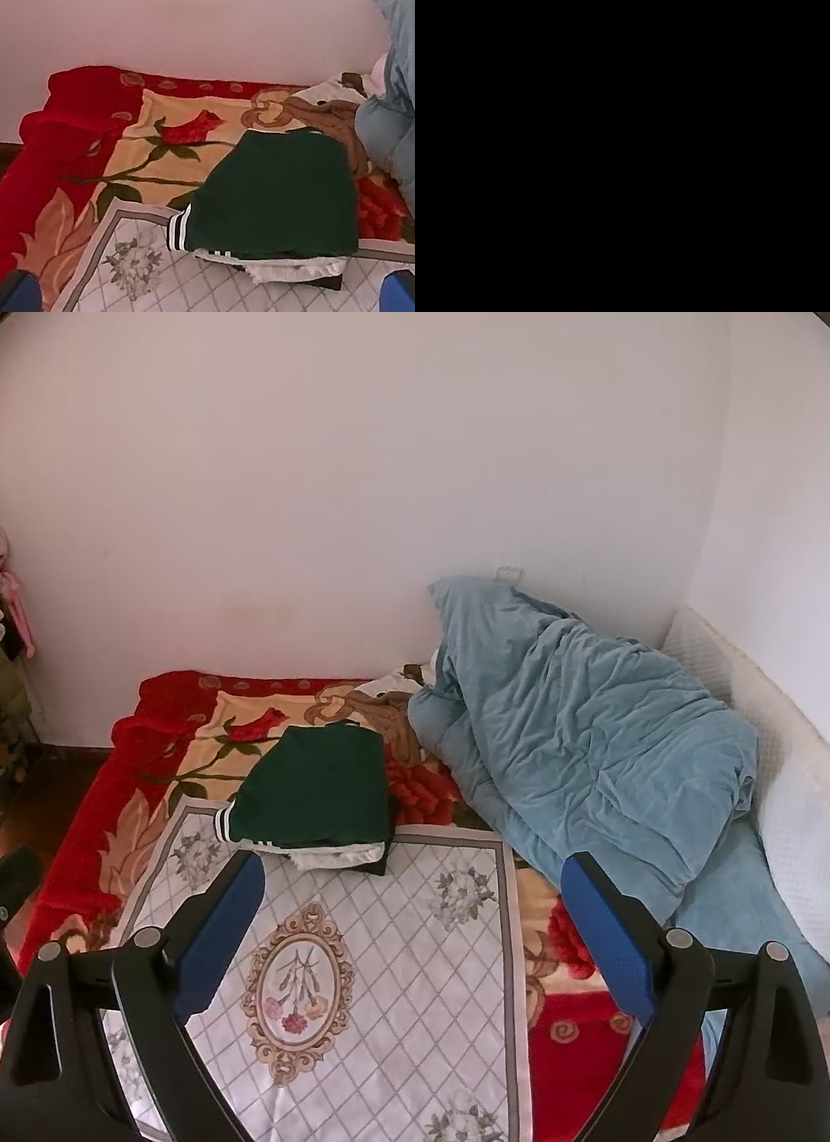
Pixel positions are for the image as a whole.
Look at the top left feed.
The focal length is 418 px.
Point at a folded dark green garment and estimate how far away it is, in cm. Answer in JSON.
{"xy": [281, 196], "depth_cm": 89.6}
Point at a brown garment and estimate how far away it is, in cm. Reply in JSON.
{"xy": [329, 119], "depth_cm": 136.4}
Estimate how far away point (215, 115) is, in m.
1.42
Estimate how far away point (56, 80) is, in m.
1.52
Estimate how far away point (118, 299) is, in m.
0.90
